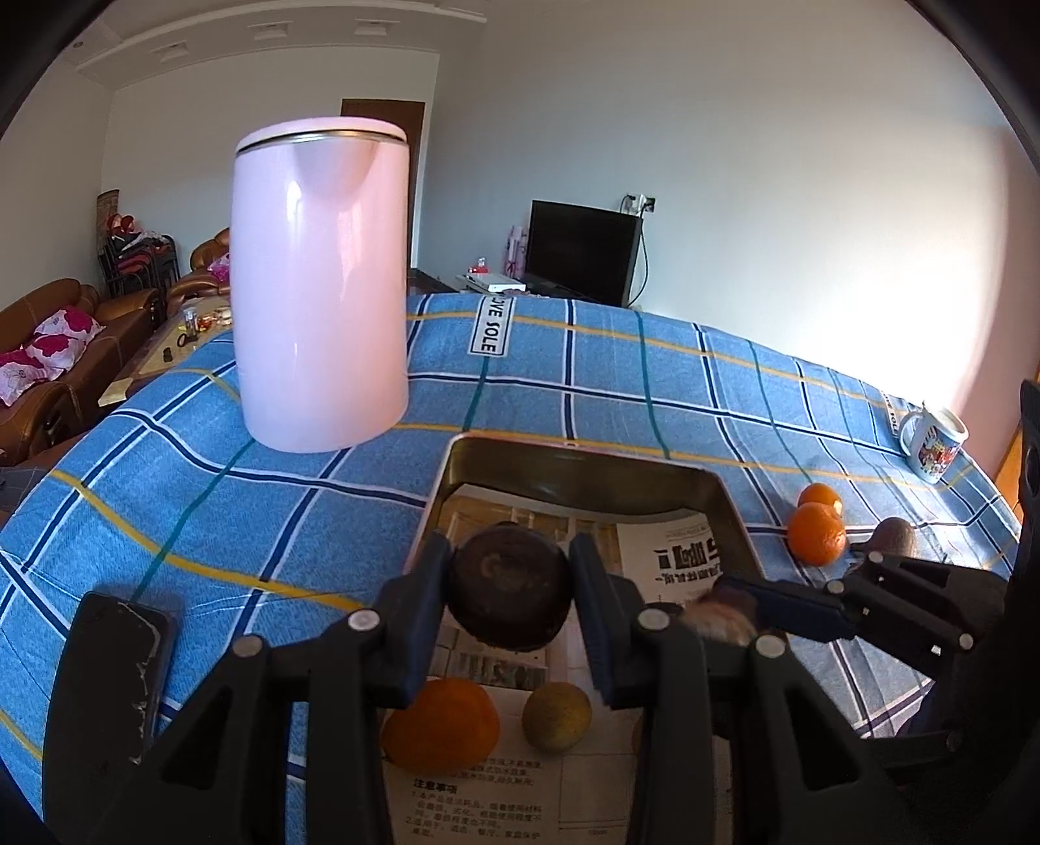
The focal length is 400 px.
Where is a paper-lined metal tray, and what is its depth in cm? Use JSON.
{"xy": [589, 465], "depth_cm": 21.0}
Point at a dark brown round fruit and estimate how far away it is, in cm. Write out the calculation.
Position in the image: (512, 595)
Opposite edges: (448, 569), (570, 604)
Apparent size = √((570 - 448)² + (604 - 569)²) = 127 px
True size ≈ 3.5 cm
Distance = focal length · true size / apparent size = 400 · 3.5 / 127 = 11.0 cm
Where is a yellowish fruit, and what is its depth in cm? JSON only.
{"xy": [558, 715], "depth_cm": 11.0}
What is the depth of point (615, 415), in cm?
33.4
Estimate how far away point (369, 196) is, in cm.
18.7
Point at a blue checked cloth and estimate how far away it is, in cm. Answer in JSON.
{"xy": [195, 494], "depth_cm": 19.1}
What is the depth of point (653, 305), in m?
1.62
